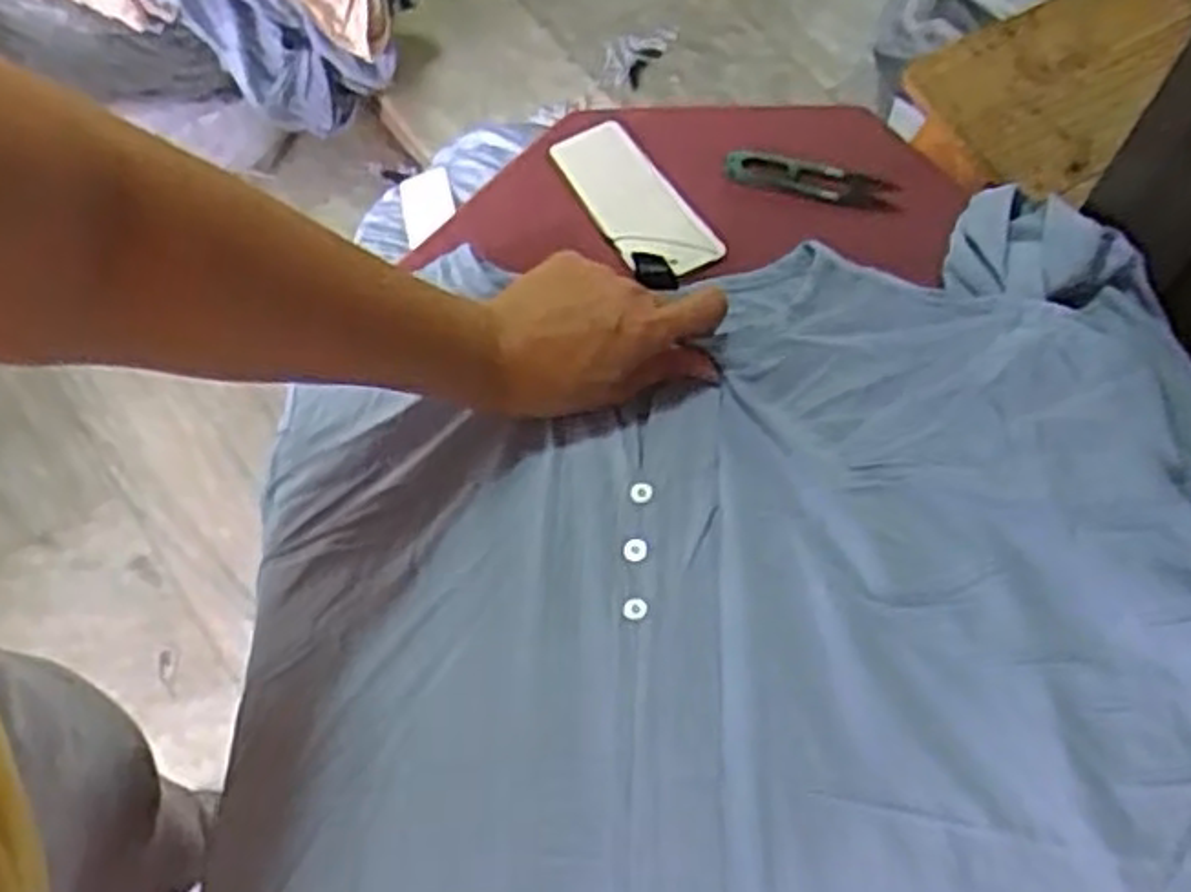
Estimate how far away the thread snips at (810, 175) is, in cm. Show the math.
Edges: (723, 164), (890, 202)
Real size ≈ 10.0 cm
Size in pixels = √((890 - 723)² + (202 - 164)²) = 171 px
Focal length ≈ 1140 px
Depth = focal length · real size / size in pixels = 1140 · 10.0 / 171 = 66.7 cm
